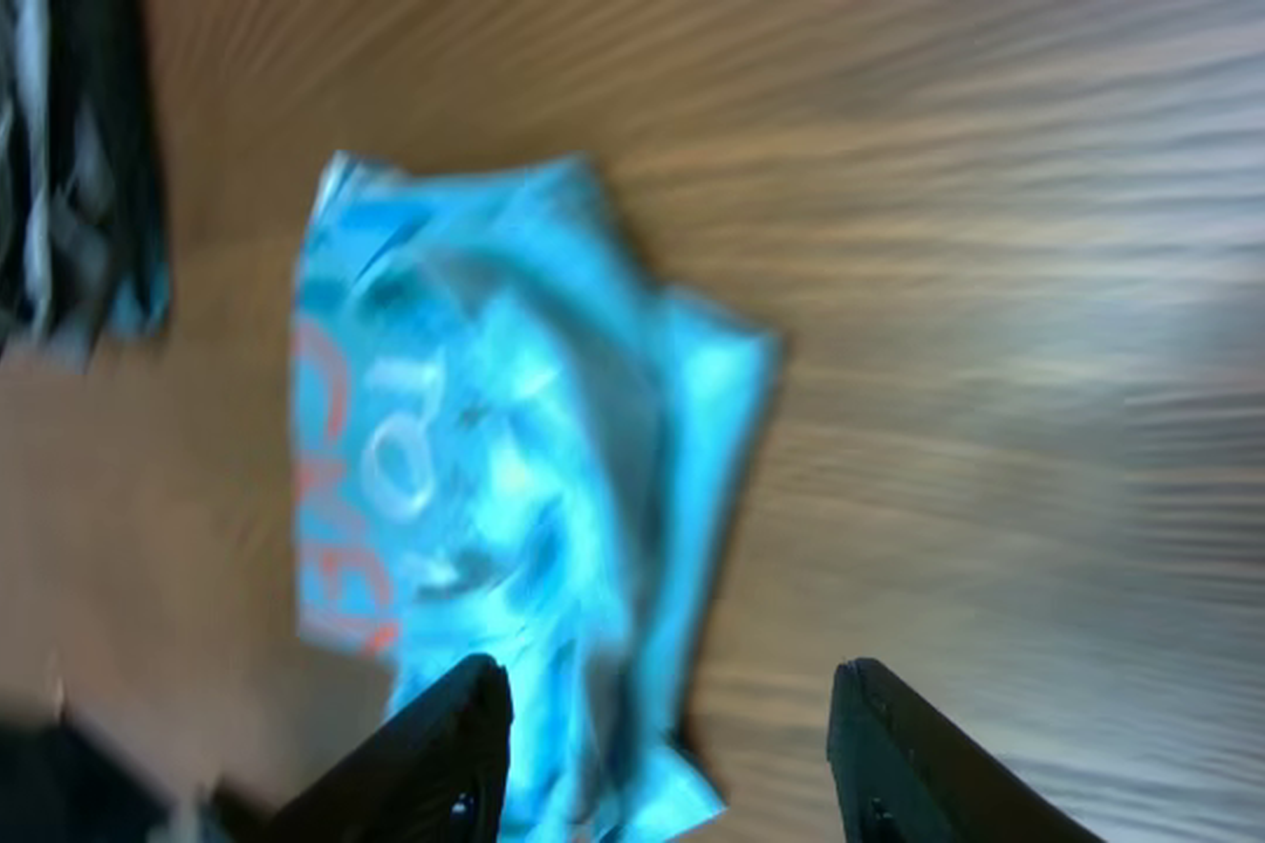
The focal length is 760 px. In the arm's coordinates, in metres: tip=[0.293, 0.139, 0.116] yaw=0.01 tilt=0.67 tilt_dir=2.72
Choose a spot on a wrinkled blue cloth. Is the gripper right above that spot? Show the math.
Wrinkled blue cloth: at (530, 394)
Where the gripper would land: (957, 489)
Gap right in the picture ≈ -0.109 m
Gap up in the picture ≈ 0.020 m
Picture right, in the arm's axes = (cos(yaw), sin(yaw)) = (cos(0.01), sin(0.01)) = (1.000, 0.010)
Picture up, in the arm's axes = (-sin(yaw), cos(yaw)) = (-0.010, 1.000)
Move = gap right × picture right + gap up × picture up = -0.109 × (1.000, 0.010) + 0.020 × (-0.010, 1.000) = (-0.109, 0.019) m
Target = tip + move = (0.293, 0.139) + (-0.109, 0.019) = (0.184, 0.158) m
Length of the move = √((-0.109)² + 0.019²) = 0.111 m
Lined up (within 0.02 m)? 0.111 ≥ 0.02, so no
